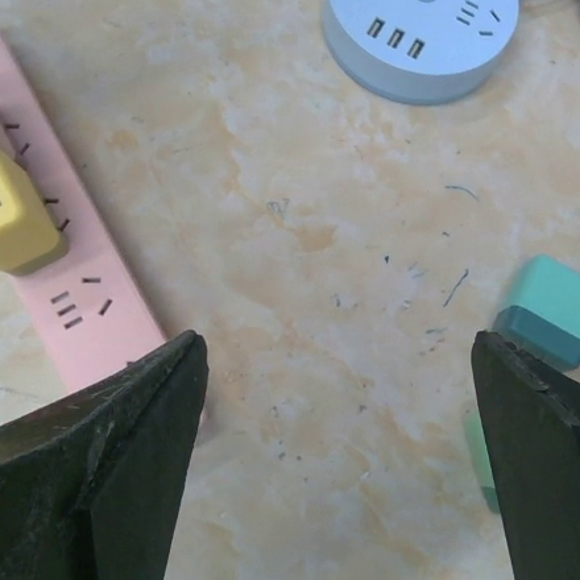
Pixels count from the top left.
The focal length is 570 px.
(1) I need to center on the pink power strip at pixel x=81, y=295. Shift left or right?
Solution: It's left for the pink power strip at pixel x=81, y=295.
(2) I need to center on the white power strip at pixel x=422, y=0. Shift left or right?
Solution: It's right for the white power strip at pixel x=422, y=0.
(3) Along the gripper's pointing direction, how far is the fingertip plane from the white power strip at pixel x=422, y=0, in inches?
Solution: About 9.0 inches along the axis.
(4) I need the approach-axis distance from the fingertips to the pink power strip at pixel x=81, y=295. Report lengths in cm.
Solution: I'd say 6.7 centimetres.
